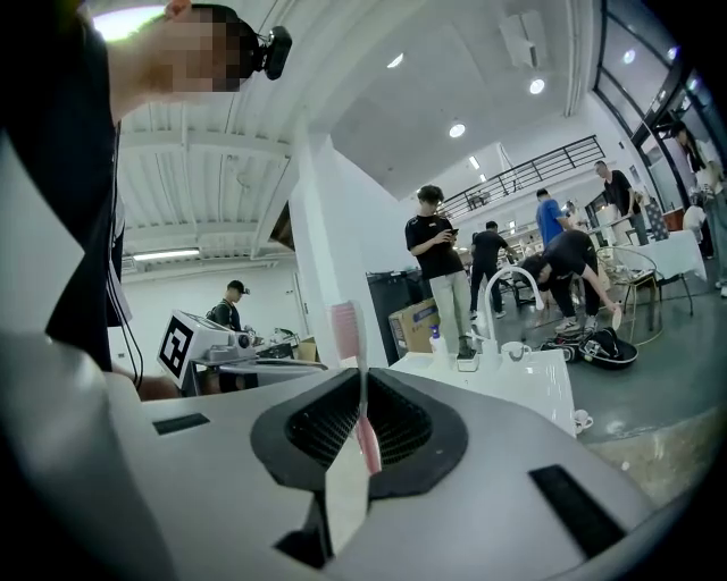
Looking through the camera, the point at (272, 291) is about 3.86 metres away.
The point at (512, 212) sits 4.31 metres from the camera.
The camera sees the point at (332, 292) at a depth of 1.01 metres.
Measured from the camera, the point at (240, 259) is 3.51 metres away.
